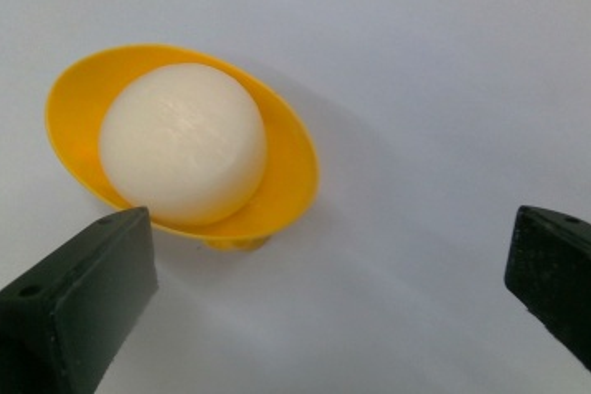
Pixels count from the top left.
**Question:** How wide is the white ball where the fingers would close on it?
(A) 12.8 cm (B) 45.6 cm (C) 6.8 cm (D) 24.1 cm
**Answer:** C

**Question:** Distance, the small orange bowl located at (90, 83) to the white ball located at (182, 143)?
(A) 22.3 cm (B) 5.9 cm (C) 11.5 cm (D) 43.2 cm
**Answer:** B

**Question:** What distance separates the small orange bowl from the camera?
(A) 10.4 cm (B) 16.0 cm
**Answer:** B

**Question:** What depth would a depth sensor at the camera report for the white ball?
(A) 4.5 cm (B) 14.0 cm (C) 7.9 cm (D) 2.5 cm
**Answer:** B

